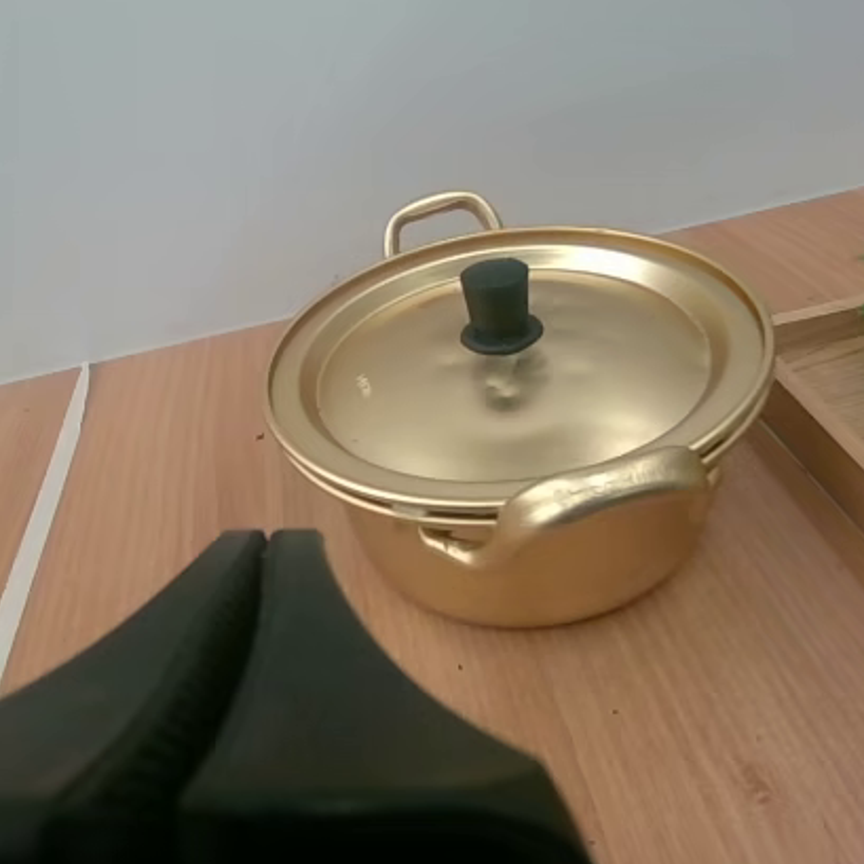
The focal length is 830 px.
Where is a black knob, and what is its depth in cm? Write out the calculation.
Pixel: (503, 326)
Edges: (501, 258), (501, 353)
Size in the image = 353 - 258 = 95 px
True size: about 3.2 cm
Distance = focal length * true size / size in the image = 830 * 3.2 / 95 = 28.0 cm
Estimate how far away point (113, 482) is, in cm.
39.6
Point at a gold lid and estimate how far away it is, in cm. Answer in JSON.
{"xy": [653, 351], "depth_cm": 26.7}
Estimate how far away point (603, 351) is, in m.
0.27
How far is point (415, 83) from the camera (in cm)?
43.7
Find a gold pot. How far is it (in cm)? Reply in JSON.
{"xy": [522, 404], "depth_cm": 25.4}
